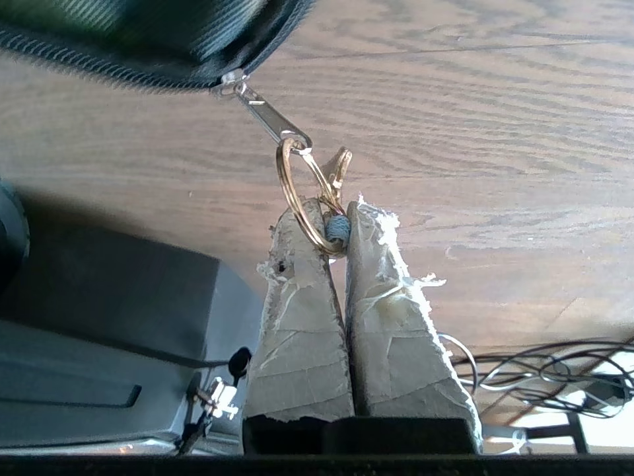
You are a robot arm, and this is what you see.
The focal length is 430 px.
Is it the case that point [515, 356] is closer to the camera than point [599, 115]? Yes or no?
No.
Would point [438, 234] be farther from the viewpoint than point [119, 157]? Yes or no?
Yes.
How far from point [515, 356] is point [599, 115] in m? Roughly is fine.
0.56
